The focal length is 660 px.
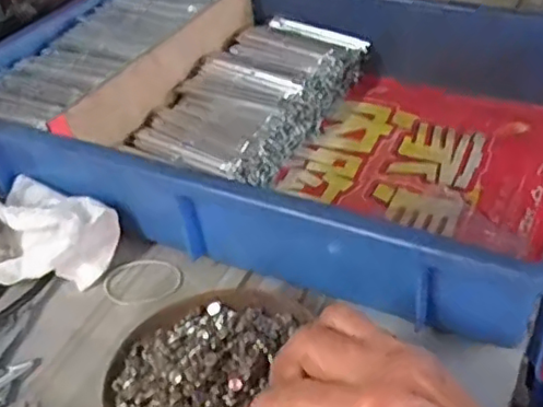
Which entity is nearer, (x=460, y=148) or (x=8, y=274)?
(x=8, y=274)

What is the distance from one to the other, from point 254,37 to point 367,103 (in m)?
0.112

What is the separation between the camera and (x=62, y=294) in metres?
0.420

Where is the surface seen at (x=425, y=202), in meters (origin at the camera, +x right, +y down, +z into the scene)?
(0.107, -0.001, 0.453)

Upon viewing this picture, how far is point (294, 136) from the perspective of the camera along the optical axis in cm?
51.1

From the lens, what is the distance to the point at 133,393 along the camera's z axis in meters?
0.333

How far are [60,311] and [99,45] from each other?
222 mm

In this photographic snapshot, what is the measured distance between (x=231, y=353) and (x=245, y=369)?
0.011 meters

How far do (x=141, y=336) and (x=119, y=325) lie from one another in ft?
0.113

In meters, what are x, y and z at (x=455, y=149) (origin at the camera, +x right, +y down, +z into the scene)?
(0.141, -0.042, 0.502)

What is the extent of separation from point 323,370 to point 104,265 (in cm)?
19.1

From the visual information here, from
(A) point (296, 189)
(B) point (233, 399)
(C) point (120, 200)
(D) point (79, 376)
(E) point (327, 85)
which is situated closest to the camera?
(B) point (233, 399)

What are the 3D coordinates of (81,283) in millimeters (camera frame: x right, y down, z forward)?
(-117, 50, 423)

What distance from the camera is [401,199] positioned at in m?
0.458

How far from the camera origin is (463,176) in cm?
47.4

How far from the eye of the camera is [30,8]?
2.191ft

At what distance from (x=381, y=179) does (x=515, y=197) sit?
0.095 m

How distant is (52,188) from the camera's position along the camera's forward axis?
45.4 centimetres

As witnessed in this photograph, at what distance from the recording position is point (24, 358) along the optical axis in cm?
38.4

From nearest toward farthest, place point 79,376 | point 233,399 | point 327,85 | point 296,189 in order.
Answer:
point 233,399
point 79,376
point 296,189
point 327,85

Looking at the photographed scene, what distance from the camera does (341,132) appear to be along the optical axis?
0.533 meters

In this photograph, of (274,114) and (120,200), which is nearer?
(120,200)

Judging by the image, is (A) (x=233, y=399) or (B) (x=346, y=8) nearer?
(A) (x=233, y=399)
